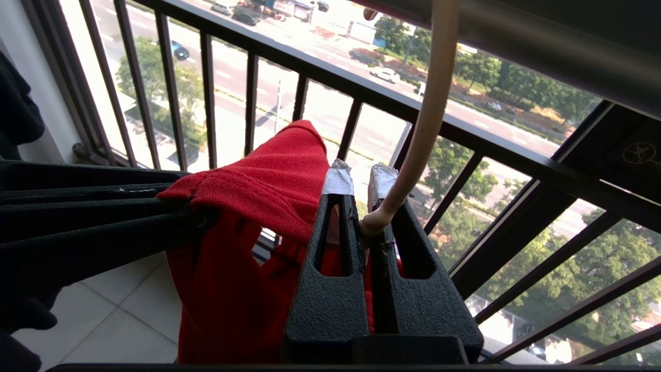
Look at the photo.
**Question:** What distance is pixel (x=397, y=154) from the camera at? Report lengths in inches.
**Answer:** 34

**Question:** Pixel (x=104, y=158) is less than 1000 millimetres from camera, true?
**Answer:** Nope.

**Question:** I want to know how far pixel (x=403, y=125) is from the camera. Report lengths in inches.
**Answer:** 33

